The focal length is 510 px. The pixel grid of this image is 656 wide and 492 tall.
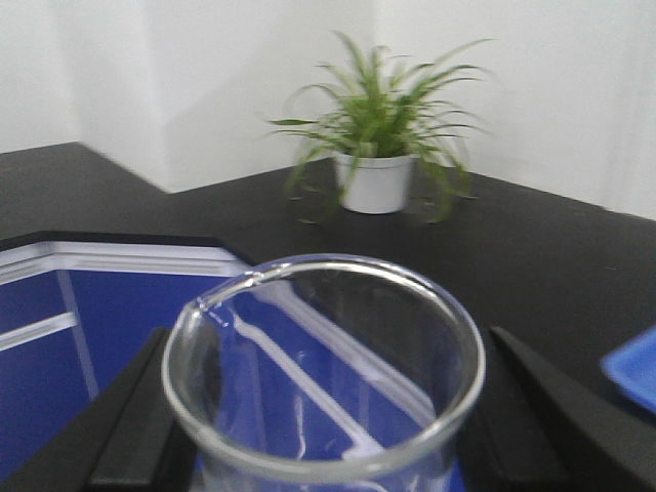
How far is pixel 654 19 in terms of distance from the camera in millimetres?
970

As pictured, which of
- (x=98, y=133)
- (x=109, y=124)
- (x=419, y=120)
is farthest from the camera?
(x=98, y=133)

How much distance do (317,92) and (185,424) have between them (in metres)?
1.42

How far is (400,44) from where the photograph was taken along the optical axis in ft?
4.77

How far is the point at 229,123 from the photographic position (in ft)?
4.21

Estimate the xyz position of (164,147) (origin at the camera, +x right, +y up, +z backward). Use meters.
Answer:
(-0.381, 0.194, -1.192)

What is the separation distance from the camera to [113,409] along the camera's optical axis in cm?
8.9

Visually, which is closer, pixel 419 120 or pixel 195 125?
pixel 419 120

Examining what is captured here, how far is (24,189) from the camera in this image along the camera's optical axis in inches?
51.26

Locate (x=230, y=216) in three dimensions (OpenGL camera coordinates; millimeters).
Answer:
(-212, 29, -1104)

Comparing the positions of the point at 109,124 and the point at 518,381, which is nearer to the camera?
the point at 518,381

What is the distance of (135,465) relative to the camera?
76 millimetres

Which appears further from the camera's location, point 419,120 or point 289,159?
point 289,159

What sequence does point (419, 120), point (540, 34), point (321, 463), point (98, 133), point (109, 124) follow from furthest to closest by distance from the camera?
point (98, 133)
point (109, 124)
point (540, 34)
point (419, 120)
point (321, 463)

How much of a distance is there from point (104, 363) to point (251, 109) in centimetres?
71.4

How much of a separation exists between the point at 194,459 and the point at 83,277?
1116 millimetres

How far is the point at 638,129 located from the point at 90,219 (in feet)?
3.81

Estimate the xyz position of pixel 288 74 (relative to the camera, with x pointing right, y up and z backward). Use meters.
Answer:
(-0.104, 0.417, -1.360)

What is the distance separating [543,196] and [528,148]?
0.14 metres

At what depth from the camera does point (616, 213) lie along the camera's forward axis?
41.93 inches

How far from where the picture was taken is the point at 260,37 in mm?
1276

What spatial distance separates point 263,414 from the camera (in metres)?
0.13

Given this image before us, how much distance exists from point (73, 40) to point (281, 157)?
0.68 m
